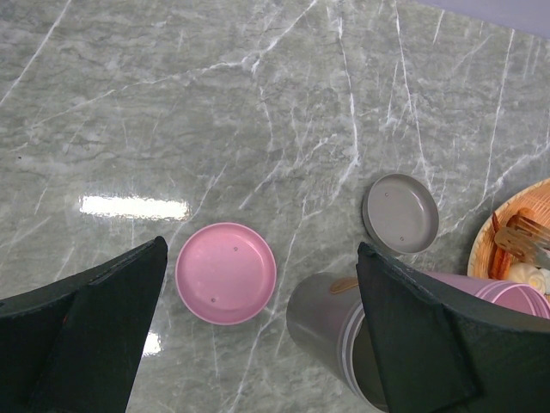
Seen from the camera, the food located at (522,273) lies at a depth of 48.5cm.
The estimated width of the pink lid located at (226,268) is 11.2cm.
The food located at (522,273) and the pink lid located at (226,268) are 42.8cm apart.
